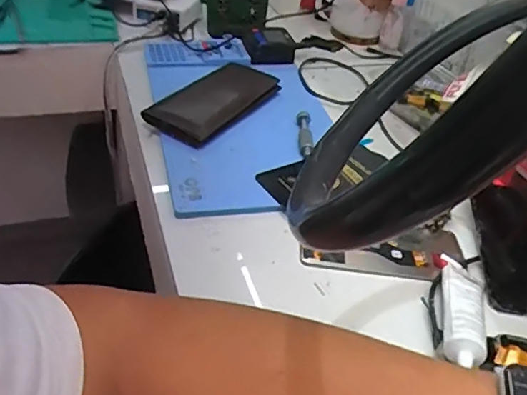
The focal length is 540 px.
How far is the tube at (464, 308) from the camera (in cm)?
43.9
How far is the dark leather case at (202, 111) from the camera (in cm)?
66.7
